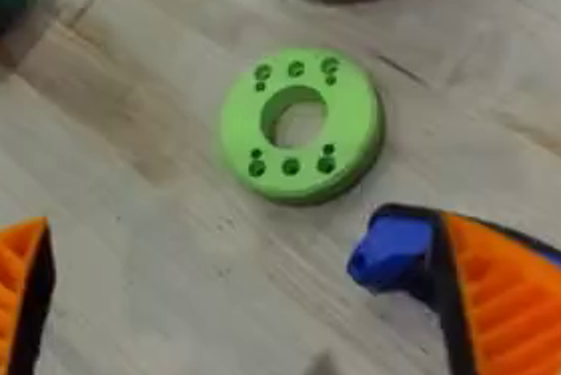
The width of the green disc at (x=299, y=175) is 8.8 centimeters.
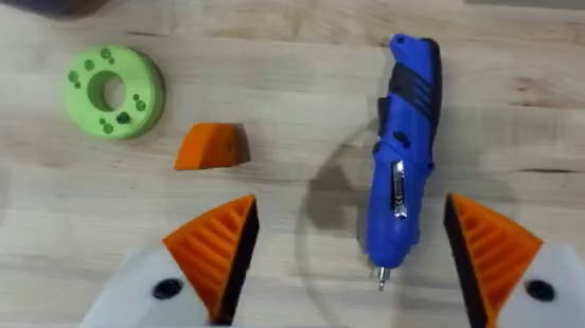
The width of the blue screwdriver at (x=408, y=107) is 5.2 centimeters.
